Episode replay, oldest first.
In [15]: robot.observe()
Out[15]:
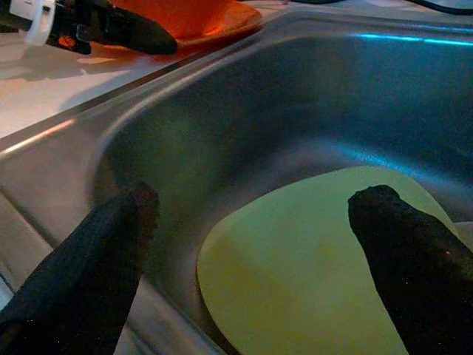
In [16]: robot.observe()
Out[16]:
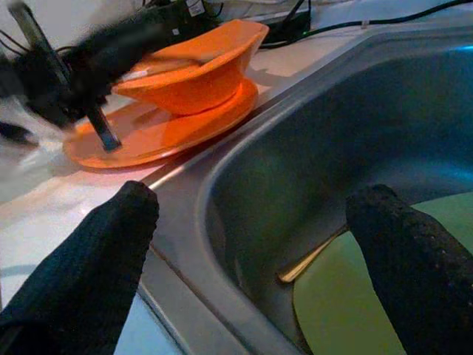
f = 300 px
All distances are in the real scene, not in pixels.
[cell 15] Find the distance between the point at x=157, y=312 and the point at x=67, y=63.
About 286 mm

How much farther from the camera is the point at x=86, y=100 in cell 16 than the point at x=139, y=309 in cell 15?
174 mm

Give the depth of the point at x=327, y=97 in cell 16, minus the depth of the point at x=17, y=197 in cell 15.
174 mm

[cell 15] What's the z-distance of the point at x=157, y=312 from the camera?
About 101 mm

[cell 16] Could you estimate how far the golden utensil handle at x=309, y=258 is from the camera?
About 336 mm

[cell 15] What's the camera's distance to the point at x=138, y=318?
About 97 mm

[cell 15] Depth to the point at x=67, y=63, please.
About 292 mm

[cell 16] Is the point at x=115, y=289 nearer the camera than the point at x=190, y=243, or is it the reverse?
The point at x=115, y=289

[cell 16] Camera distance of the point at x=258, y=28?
About 339 mm

